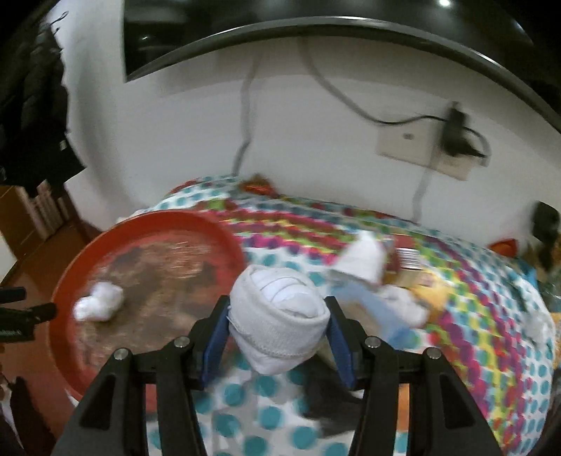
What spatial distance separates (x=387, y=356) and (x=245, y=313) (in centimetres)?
6.4

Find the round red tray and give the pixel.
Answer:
(66, 280)

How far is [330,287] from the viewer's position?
0.852ft

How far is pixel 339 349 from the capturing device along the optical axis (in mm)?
81

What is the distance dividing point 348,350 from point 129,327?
265mm

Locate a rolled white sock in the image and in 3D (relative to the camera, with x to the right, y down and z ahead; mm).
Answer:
[278, 317], at (1, 32, 88)

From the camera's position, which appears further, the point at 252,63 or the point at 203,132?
the point at 203,132

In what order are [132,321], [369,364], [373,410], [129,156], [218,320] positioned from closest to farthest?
[373,410] < [369,364] < [218,320] < [132,321] < [129,156]

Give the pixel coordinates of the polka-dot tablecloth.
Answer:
(473, 315)

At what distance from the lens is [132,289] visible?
257 millimetres

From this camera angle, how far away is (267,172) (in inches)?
16.95

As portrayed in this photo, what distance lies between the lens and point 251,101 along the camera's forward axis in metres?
0.34

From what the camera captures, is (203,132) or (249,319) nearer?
(249,319)

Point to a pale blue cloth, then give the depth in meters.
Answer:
(379, 309), 0.180 meters

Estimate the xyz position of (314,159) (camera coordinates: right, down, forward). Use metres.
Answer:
(0.069, -0.152, 0.373)

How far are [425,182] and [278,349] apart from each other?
14.56 inches

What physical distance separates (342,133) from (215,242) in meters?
0.28

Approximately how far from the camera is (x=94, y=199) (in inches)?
38.05

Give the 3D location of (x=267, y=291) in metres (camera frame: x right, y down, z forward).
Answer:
(-0.004, 0.023, 0.098)

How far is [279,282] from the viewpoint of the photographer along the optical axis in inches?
4.02

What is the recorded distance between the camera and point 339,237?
0.33m
